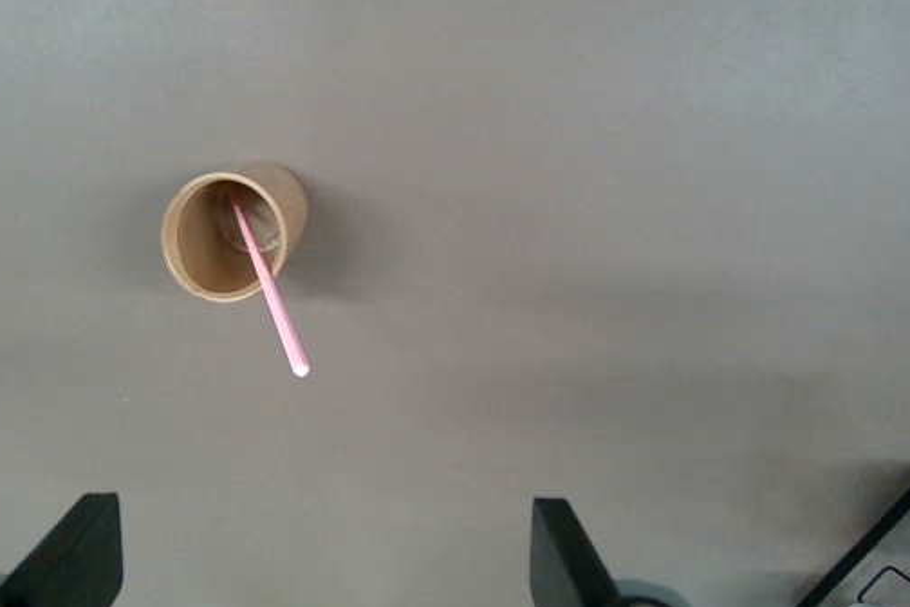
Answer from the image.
the tan cup at 206,239 separation from fingertips = 36 cm
the chopstick at 271,297 horizontal side vs hand = left
remaining stroke from fingertips to the chopstick at 271,297 = 26 cm
